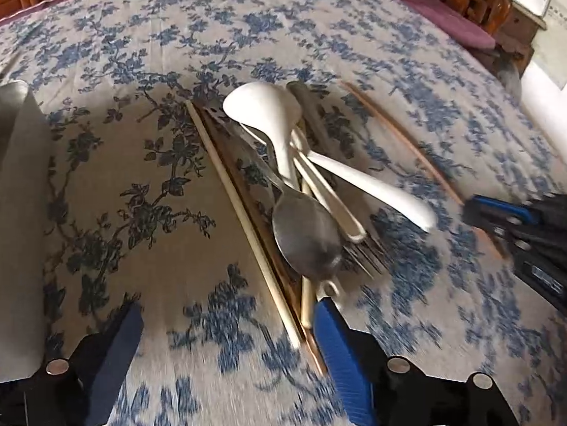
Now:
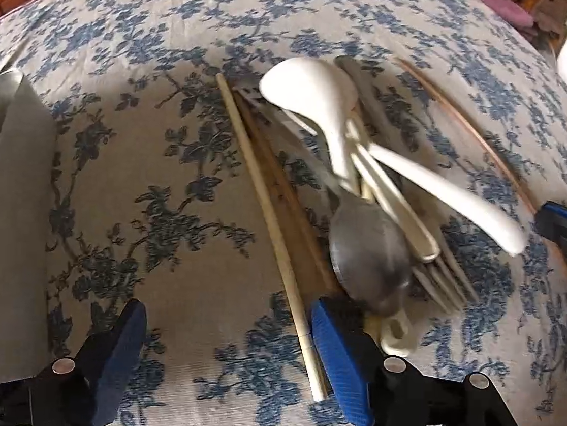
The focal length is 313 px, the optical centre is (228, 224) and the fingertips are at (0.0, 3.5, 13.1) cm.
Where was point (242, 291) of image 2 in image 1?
[205, 263]
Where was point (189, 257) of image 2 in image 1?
[163, 237]
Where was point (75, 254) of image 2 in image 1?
[69, 237]
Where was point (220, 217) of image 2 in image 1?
[188, 207]
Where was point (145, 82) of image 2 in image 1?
[128, 100]
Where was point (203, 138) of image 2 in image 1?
[176, 147]
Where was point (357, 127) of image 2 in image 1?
[300, 139]
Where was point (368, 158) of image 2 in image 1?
[307, 162]
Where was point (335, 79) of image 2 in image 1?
[283, 101]
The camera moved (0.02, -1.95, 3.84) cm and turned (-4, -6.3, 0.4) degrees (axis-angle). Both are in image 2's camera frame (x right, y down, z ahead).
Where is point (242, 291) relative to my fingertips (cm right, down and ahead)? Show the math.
Same point in image 1: (205, 263)
Lens distortion: small
With the camera's turn undone = (205, 263) rotated by (4, 6.3, -0.4) degrees = (240, 241)
Parallax in y = 241 - 291 = -50 px
Pixels from centre = 241 - 224 = 17 px
Depth = (focal length * move down - pixels from centre * move ahead) / parallax = (313 * (-1.95) - 17 * 3.84) / (-50) = (-610.35 - 65.28) / (-50) = -675.63 / (-50) = 13.5 cm
Right of the camera = (x - centre x) * depth / focal length = (242 - 228) * 13.5 / 313 = 0.6 cm
Down from the camera = (y - centre y) * depth / focal length = (291 - 224) * 13.5 / 313 = 2.9 cm
Offset = (right, down, depth) - fingertips = (0.6, 2.9, 13.5) - (0.0, 3.5, 13.1) = (0.6, -0.6, 0.4) cm
Would closing now pinch that exact spot? maybe
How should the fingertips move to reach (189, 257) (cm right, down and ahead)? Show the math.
Same point in image 1: (163, 237)
Lens distortion: small
With the camera's turn undone = (163, 237) rotated by (4, 6.3, -0.4) degrees = (198, 215)
Parallax in y = 215 - 257 = -42 px
Pixels from centre = 215 - 224 = -9 px
Depth = (focal length * move down - pixels from centre * move ahead) / parallax = (313 * (-1.95) - (-9) * 3.84) / (-42) = (-610.35 - (-34.56)) / (-42) = -575.79 / (-42) = 13.7 cm
Right of the camera = (x - centre x) * depth / focal length = (189 - 228) * 13.7 / 313 = -1.7 cm
Down from the camera = (y - centre y) * depth / focal length = (257 - 224) * 13.7 / 313 = 1.4 cm
Offset = (right, down, depth) - fingertips = (-1.7, 1.4, 13.7) - (0.0, 3.5, 13.1) = (-1.7, -2.1, 0.6) cm
Would closing now pinch that exact spot? maybe
